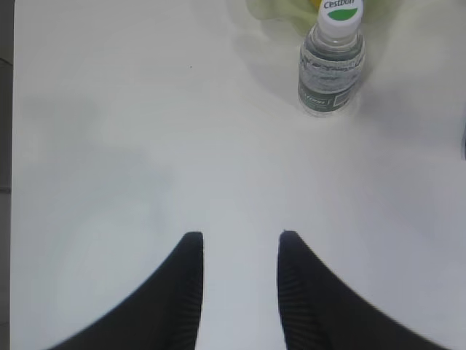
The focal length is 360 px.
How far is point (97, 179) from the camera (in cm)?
46.6
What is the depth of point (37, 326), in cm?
44.2
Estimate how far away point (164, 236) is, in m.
0.435
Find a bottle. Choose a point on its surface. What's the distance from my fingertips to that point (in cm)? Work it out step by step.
Where the fingertips would meet: pixel (239, 258), depth ~ 12.0 cm
Bottle: pixel (332, 55), depth ~ 30.1 cm
Forward = object depth - fingertip depth = 30.1 - 12.0 = 18.1 cm
Right of the fingertips ~ 8.1 cm
Down from the fingertips ~ -12.2 cm
Straight-line distance = sqrt(forward**2 + right**2 + down**2) = sqrt(18.1**2 + 8.1**2 + (-12.2)**2) = 23.3 cm
